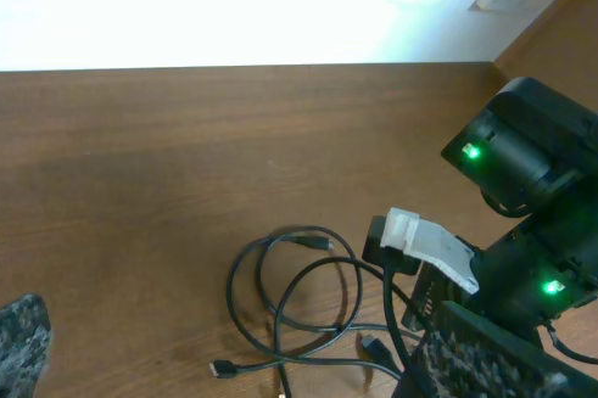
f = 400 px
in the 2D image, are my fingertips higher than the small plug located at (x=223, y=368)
yes
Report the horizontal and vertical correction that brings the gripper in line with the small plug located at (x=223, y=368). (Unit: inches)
left: 0.9 inches and down: 9.8 inches
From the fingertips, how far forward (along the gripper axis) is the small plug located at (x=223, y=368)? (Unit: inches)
7.2 inches
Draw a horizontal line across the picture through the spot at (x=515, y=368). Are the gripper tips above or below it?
above
